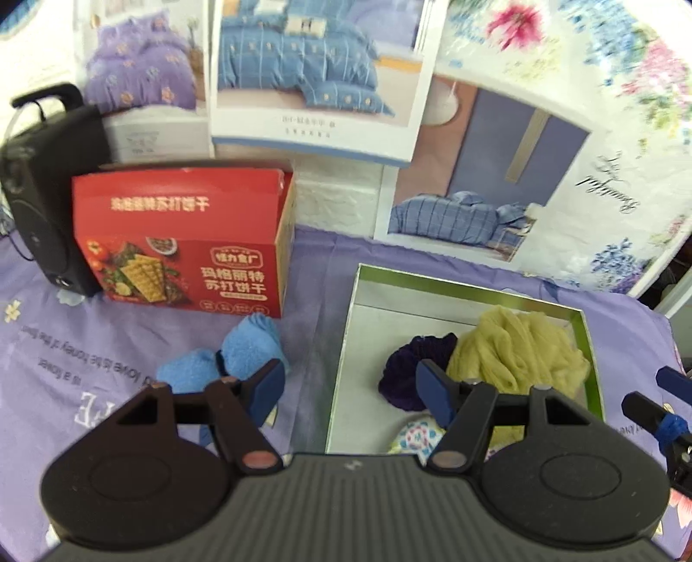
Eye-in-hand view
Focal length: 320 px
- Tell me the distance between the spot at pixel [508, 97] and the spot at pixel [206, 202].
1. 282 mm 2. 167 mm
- 1. 282 mm
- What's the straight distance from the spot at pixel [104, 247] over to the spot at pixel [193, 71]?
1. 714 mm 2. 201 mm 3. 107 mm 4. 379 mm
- 2. 201 mm
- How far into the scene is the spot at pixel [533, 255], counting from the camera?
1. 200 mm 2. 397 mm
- 2. 397 mm
